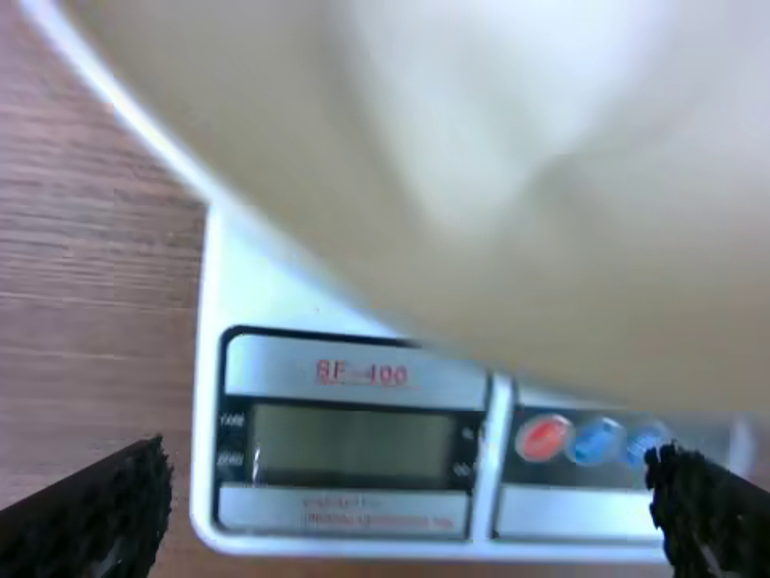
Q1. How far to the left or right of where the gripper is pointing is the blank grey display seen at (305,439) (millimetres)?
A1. 28 millimetres to the left

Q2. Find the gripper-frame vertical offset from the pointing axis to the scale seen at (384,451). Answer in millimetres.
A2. 23 millimetres down

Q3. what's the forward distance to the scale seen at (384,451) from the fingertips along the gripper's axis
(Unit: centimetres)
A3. 3.1 centimetres

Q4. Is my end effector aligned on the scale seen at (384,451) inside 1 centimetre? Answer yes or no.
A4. no

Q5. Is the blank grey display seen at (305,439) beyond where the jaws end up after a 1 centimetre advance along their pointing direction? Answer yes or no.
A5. yes

